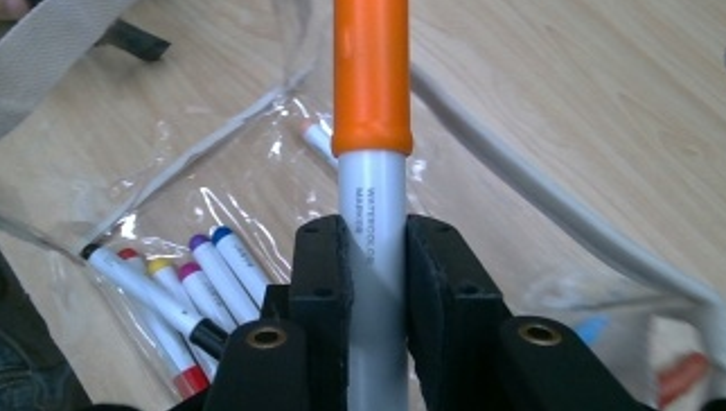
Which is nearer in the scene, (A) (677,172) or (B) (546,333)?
(B) (546,333)

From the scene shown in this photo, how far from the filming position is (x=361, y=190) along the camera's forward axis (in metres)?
0.110

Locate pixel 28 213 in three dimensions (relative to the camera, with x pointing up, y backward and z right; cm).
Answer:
(-0.5, -32.3, -23.2)

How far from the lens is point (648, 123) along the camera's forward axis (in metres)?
0.366

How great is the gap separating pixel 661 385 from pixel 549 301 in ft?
0.260

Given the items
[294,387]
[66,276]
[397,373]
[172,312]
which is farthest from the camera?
[66,276]

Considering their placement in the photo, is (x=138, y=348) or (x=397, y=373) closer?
(x=397, y=373)

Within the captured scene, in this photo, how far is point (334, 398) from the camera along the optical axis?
7.8 centimetres

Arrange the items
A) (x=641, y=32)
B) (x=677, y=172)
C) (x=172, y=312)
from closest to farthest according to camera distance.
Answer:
(x=172, y=312) → (x=677, y=172) → (x=641, y=32)

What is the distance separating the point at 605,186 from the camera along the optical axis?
1.141 feet

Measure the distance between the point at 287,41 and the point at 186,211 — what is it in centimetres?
15.0

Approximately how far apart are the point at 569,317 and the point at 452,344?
10.66 inches

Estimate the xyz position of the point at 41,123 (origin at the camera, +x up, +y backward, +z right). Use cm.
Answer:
(6.1, -34.6, -23.7)

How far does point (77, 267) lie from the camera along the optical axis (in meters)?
0.311

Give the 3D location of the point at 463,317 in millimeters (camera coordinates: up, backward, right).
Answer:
(-17, -76, 15)

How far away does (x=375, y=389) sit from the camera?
0.094 meters

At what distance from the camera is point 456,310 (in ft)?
0.248

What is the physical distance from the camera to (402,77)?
0.117 meters

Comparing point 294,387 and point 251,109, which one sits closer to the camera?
point 294,387

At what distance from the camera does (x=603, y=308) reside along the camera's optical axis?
319 mm

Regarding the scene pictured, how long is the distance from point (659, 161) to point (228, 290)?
30.7 cm

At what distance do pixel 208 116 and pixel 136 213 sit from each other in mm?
87

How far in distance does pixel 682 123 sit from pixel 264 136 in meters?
0.299
